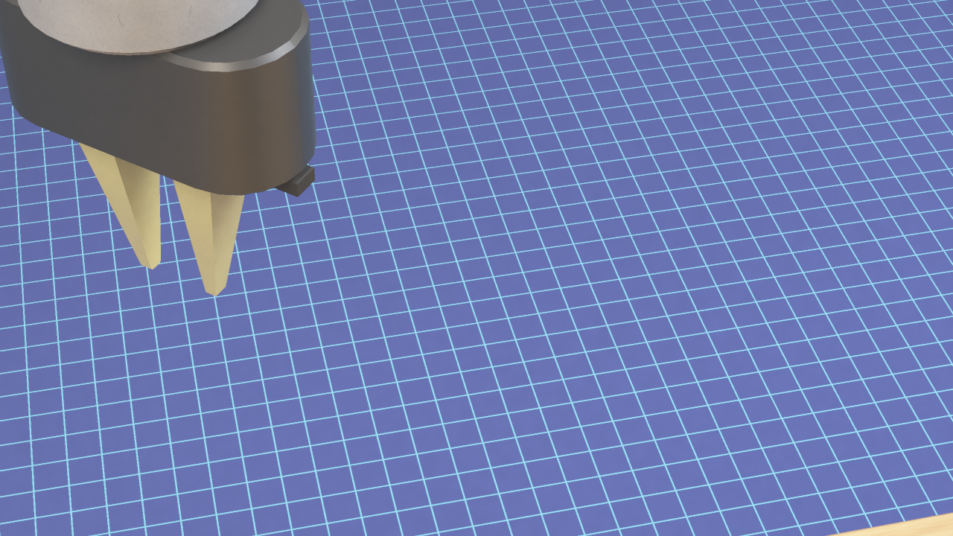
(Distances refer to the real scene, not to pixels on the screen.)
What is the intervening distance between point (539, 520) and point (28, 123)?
82.4cm

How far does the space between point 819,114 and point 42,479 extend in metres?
0.991

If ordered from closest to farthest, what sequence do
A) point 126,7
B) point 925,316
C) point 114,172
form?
point 126,7 → point 114,172 → point 925,316

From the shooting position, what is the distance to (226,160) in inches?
19.98

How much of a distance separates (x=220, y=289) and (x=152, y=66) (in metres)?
0.112

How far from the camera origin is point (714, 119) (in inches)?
79.46

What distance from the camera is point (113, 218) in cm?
187.5

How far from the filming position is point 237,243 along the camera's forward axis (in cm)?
184.7

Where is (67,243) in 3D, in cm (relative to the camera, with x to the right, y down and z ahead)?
(-44.0, -2.6, 184.4)

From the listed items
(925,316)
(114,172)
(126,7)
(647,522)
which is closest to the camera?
(126,7)

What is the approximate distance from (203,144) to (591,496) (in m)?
1.129

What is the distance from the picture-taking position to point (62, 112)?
0.528 m

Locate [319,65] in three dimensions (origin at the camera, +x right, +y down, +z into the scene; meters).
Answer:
(-0.191, -0.246, 2.090)

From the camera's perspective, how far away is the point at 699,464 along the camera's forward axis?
1.621 metres

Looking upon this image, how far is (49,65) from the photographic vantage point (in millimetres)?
518

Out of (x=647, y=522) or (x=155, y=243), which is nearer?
(x=155, y=243)

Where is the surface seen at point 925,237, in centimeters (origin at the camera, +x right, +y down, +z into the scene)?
(48.8, -3.3, 186.5)

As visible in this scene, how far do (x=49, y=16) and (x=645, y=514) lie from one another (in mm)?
1164

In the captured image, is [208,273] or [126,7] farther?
[208,273]

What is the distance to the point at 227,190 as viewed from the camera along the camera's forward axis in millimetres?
515

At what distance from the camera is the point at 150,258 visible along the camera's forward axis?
0.591 m

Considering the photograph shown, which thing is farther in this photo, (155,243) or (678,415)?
(678,415)
